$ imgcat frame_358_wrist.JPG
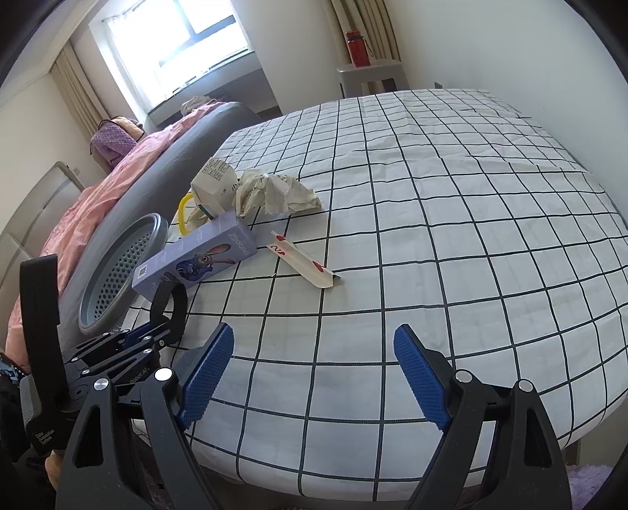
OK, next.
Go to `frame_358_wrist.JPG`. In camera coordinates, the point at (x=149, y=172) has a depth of 60 centimetres.
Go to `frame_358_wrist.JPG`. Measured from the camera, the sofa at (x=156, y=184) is 57 centimetres away.
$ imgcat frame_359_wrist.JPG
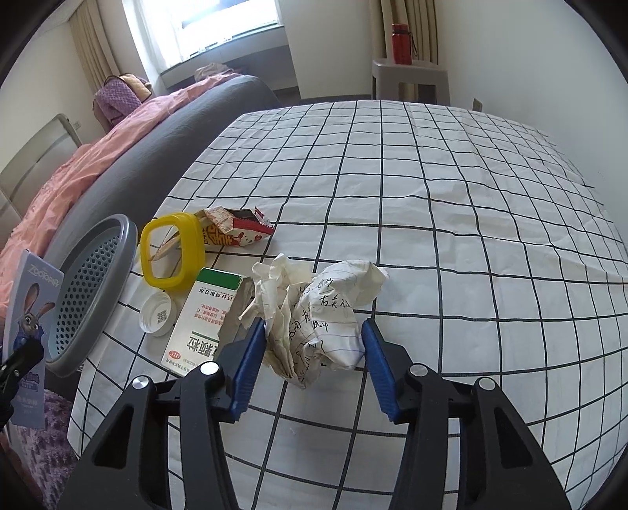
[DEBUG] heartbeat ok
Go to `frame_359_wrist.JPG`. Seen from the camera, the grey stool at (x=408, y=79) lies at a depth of 64 centimetres.
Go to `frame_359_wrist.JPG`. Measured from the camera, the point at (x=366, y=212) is 21 centimetres away.
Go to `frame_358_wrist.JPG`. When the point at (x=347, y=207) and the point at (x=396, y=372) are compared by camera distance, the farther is the point at (x=347, y=207).
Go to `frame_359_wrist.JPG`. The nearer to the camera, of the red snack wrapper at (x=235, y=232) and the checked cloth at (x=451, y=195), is the red snack wrapper.
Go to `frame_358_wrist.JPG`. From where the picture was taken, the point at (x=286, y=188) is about 22 centimetres away.
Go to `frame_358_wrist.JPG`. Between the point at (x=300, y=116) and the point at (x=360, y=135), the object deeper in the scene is the point at (x=300, y=116).
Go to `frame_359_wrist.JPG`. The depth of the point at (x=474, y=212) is 19 centimetres.
